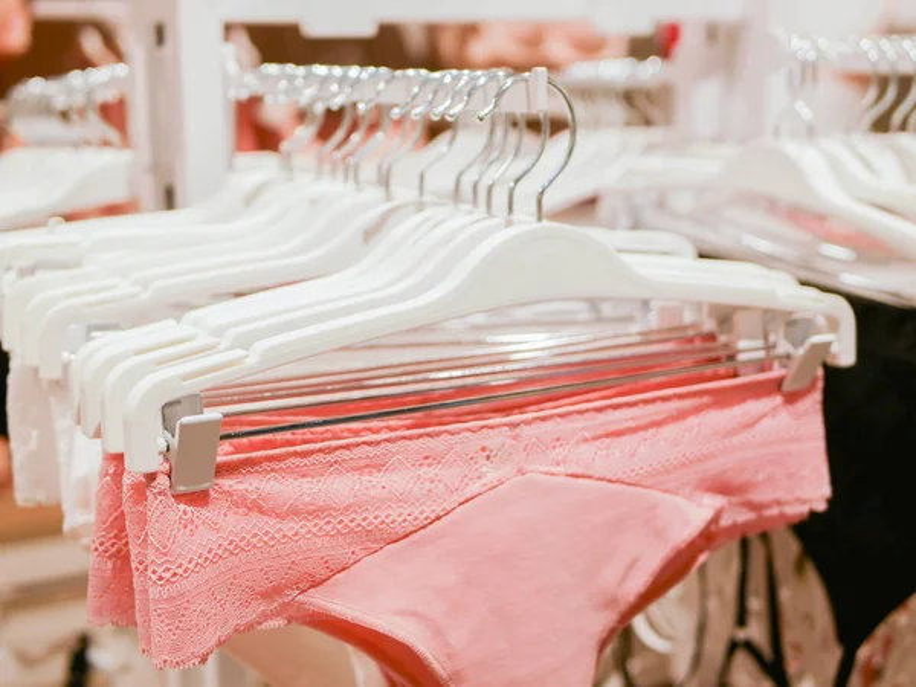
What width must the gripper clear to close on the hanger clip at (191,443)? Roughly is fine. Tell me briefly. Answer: roughly 22 millimetres
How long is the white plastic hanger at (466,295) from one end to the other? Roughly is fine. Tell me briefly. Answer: 329 millimetres, roughly.
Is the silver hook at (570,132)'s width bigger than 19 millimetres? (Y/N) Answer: Y
